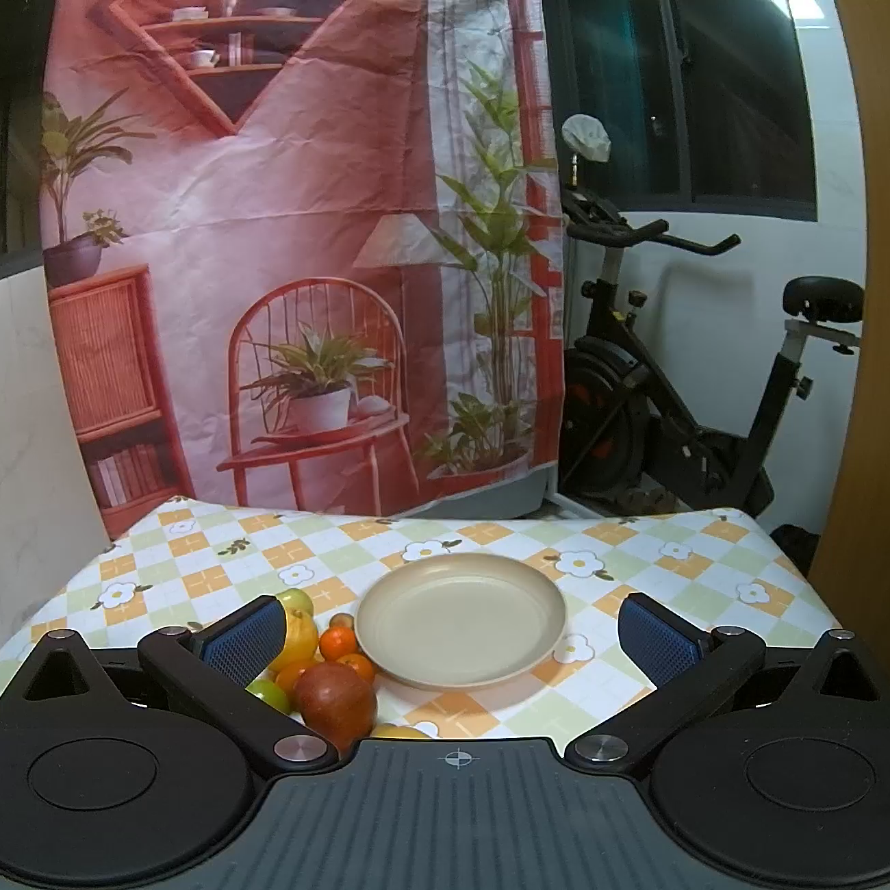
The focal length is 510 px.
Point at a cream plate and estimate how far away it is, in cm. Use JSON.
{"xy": [459, 619], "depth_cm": 50.2}
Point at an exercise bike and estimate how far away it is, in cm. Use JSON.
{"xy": [630, 424], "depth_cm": 144.8}
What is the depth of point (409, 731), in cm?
37.0
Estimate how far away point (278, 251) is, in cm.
95.9
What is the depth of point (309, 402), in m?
1.112
